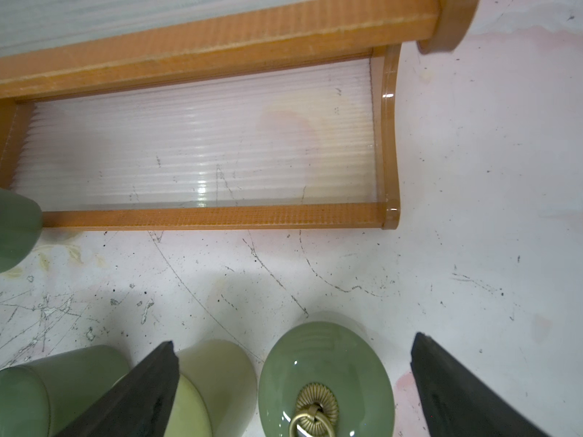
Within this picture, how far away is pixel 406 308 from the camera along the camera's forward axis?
20.8 centimetres

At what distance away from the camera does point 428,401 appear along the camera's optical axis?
0.282 feet

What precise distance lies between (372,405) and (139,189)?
0.978 ft

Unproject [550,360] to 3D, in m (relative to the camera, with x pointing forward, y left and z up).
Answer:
(0.183, -0.192, -0.098)

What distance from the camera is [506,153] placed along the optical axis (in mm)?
221

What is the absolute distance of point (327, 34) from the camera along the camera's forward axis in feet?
0.306

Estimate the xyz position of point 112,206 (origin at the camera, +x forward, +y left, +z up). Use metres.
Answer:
(0.288, 0.210, 0.013)

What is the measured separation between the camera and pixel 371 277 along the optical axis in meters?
0.219

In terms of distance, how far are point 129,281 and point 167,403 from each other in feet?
0.708

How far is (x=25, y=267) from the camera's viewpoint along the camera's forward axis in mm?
294

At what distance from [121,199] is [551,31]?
487 mm

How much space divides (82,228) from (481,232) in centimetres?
39.1

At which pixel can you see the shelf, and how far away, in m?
[211,217], 0.237 m

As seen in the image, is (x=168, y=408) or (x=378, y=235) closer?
(x=168, y=408)

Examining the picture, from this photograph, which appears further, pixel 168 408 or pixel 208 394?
pixel 208 394

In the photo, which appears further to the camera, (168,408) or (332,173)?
(332,173)

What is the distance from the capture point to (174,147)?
0.953 ft

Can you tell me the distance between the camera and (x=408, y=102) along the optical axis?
0.821ft
